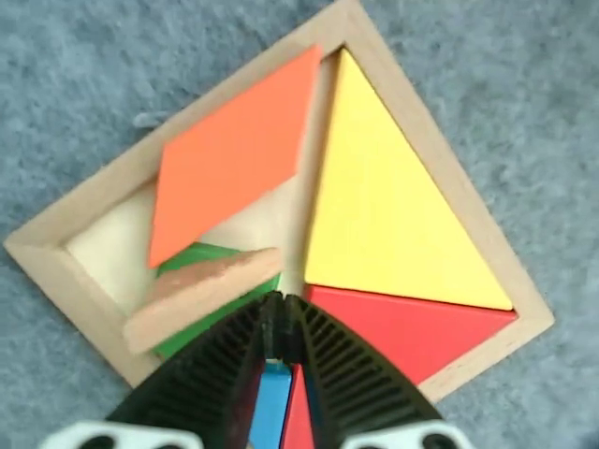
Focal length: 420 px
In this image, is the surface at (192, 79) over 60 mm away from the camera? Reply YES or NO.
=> YES
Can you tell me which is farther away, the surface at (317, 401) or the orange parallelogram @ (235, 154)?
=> Checking the surface at (317, 401) against the orange parallelogram @ (235, 154), the farther from the camera turns out to be the orange parallelogram @ (235, 154).
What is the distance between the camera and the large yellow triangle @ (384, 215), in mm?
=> The large yellow triangle @ (384, 215) lies at roughly 125 mm from the camera.
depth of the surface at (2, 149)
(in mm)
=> From the viewpoint of this photo, the surface at (2, 149) is 122 mm away.
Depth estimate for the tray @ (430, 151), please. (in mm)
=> The distance between the camera and the tray @ (430, 151) comes out to 124 mm.
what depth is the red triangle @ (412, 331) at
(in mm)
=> The camera sees the red triangle @ (412, 331) at a depth of 132 mm.
